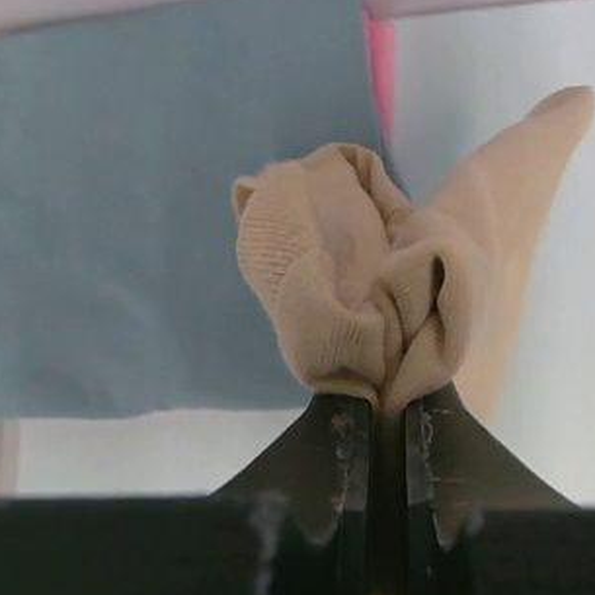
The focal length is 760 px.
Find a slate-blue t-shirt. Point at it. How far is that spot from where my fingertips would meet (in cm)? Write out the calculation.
Where the fingertips would meet: at (391, 366), depth ≈ 14.9 cm
Slate-blue t-shirt: at (141, 211), depth ≈ 41.8 cm
Ahead = object depth - fingertip depth = 41.8 - 14.9 = 26.9 cm
Right of the fingertips ≈ -14.1 cm
Down from the fingertips ≈ -5.3 cm
Distance = √(ahead² + right² + down²) = √(26.9² + (-14.1)² + (-5.3)²) = 30.8 cm
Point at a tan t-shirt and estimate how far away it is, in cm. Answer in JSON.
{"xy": [356, 270], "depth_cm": 13.0}
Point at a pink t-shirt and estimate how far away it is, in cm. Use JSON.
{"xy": [379, 75], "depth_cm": 44.0}
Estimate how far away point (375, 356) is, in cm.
11.6
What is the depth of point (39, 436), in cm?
45.3
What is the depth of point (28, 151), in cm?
43.1
